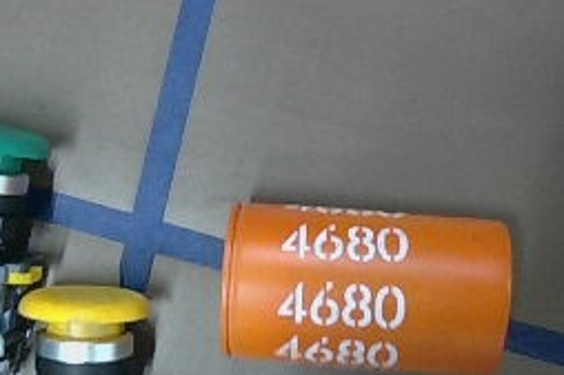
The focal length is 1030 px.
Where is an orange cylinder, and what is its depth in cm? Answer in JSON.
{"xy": [338, 289], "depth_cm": 28.2}
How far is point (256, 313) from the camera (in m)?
0.285
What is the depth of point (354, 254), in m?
0.283
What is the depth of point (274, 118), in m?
0.322
